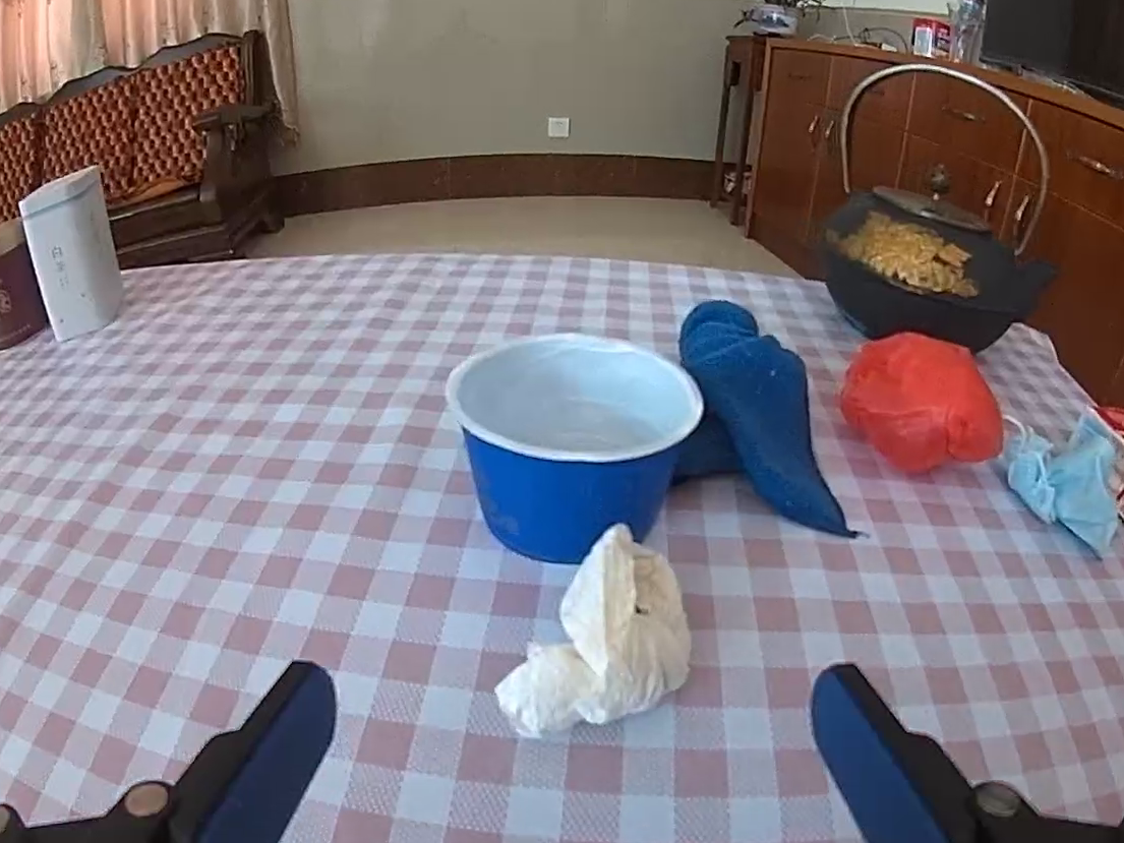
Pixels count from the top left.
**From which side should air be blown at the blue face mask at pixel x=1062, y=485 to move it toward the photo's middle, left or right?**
Right

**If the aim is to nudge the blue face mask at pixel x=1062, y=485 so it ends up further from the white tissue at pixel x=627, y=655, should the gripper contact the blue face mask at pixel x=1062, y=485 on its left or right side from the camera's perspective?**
Left

